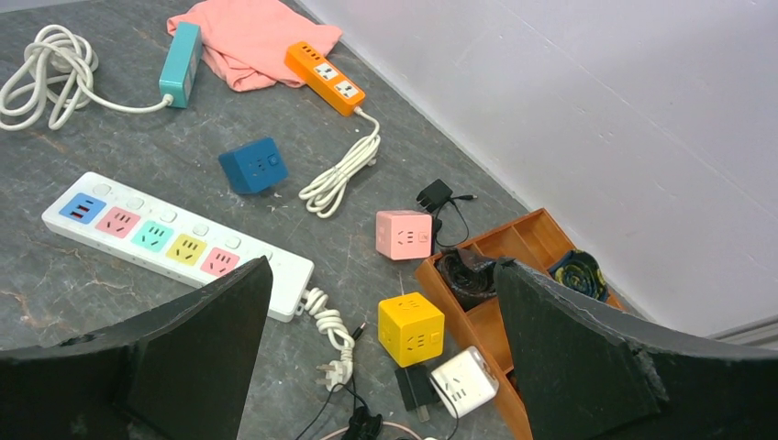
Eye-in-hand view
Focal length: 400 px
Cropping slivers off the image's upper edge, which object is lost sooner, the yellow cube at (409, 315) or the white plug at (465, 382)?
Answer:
the yellow cube
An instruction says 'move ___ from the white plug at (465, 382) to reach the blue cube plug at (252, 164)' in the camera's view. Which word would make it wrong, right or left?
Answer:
right
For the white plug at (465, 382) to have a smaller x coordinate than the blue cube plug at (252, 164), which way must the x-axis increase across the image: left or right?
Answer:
left
